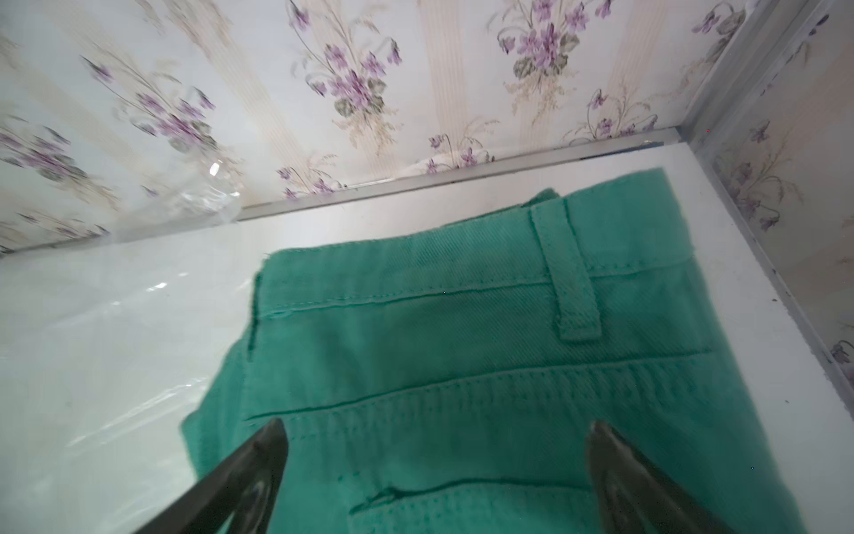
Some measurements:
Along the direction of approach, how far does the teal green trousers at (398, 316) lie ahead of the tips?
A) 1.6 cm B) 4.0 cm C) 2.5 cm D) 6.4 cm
D
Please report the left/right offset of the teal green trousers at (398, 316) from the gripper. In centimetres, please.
left 1.7 cm
